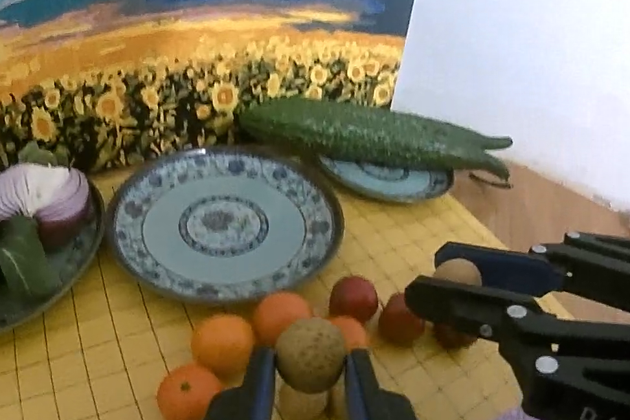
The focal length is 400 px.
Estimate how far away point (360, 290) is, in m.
0.235
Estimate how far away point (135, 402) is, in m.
0.192
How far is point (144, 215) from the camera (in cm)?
28.5
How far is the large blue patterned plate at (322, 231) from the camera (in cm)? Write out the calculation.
True size ≈ 17.1 cm
Opposite edges: (108, 238), (341, 212)
Size in the image = √((341 − 108)² + (238 − 212)²) = 234 px
Distance from the camera = focal length × true size ÷ size in the image = 400 × 17.1 ÷ 234 = 29.2 cm
